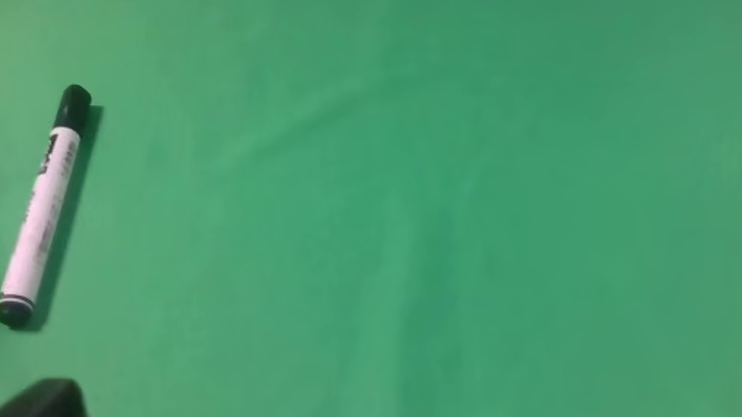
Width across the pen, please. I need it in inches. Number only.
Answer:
0.6
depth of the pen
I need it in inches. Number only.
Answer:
17.2
